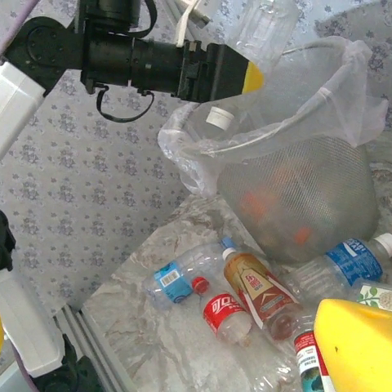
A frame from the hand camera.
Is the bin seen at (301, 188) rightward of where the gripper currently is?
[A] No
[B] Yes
B
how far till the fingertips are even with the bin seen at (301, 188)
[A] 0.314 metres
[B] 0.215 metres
A
